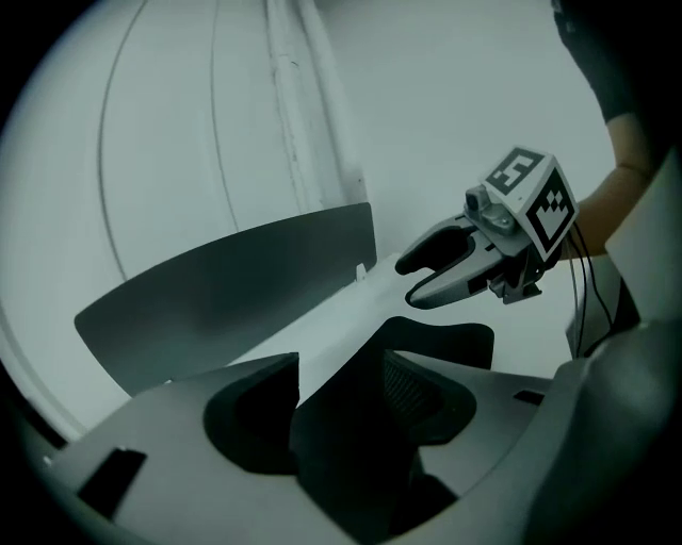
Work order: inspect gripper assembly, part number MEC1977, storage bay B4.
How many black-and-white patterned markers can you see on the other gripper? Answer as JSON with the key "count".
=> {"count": 2}
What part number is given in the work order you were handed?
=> The part number is MEC1977.
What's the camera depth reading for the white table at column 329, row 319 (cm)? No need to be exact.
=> 40
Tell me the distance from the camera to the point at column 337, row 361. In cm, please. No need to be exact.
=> 28
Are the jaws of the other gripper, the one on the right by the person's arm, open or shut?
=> Open
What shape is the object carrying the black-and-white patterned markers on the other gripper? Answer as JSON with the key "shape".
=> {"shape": "cube"}
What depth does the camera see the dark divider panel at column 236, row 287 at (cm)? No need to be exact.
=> 28
